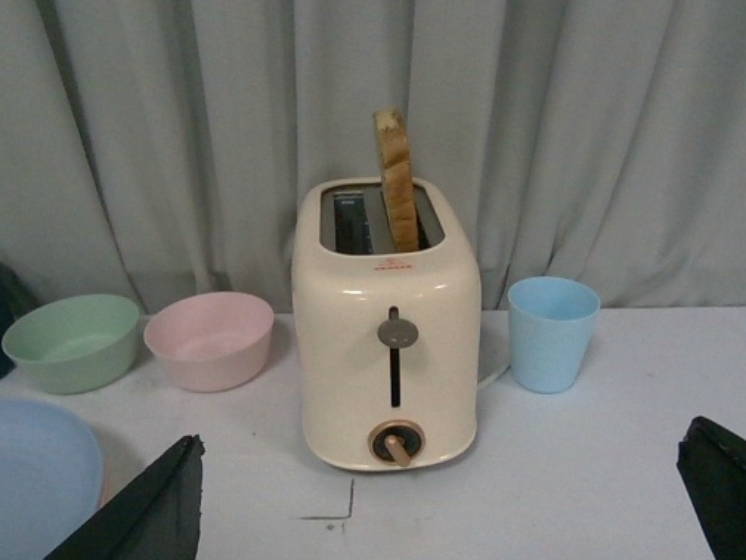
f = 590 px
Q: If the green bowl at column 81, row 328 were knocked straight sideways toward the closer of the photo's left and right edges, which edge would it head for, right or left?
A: left
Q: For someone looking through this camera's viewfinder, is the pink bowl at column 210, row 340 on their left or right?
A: left
